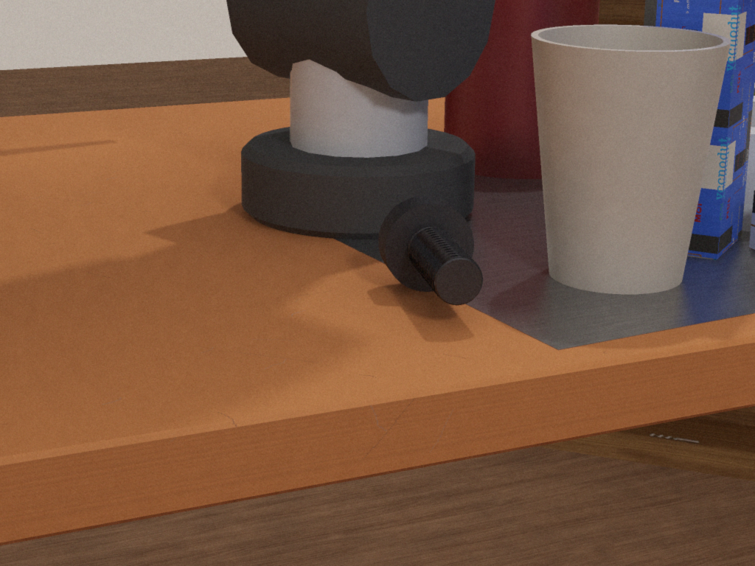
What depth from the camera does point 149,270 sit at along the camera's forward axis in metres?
0.666

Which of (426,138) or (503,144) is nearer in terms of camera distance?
(426,138)

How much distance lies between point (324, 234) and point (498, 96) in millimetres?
168

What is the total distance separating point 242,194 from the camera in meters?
0.756

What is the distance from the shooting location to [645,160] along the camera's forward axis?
0.618m

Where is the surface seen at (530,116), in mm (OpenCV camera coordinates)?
(84, -91, 837)

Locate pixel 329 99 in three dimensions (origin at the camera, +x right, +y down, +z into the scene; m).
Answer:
(-0.023, -0.087, 0.724)

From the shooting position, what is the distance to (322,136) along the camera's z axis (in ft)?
2.400

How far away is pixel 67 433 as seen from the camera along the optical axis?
1.604 feet

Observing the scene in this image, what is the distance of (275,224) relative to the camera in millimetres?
729

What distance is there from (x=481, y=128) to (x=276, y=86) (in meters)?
4.073

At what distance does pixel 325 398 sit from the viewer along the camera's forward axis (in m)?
0.522

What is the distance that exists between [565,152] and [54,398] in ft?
0.777

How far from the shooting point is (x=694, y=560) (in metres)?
1.769

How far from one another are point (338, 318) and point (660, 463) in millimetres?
1491

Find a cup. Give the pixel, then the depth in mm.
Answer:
(624, 149), 617 mm

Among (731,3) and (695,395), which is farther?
(731,3)

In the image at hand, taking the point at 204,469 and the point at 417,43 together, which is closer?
the point at 204,469
